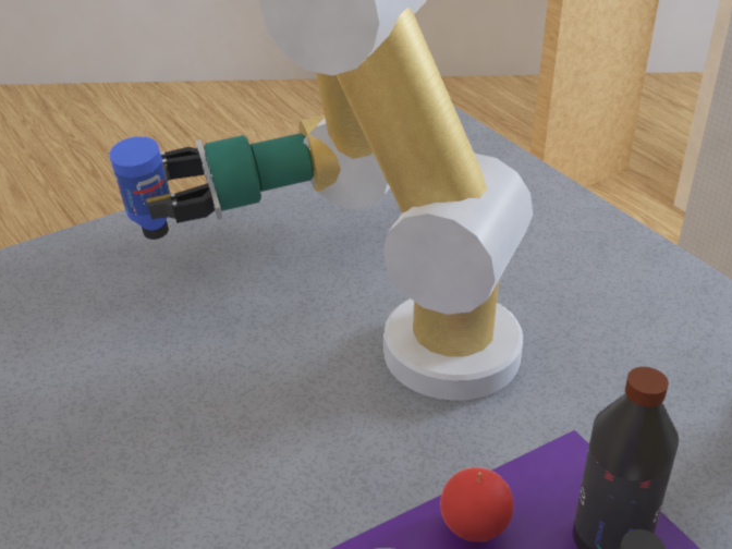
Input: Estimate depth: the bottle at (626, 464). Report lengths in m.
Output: Approx. 0.727 meters
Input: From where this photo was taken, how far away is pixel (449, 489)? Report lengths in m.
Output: Approx. 0.808 meters
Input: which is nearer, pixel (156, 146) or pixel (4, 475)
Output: Pixel (4, 475)
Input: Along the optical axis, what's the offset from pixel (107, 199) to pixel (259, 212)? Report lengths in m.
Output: Approx. -1.624 meters
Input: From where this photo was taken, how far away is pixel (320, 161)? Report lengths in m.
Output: Approx. 1.070 meters
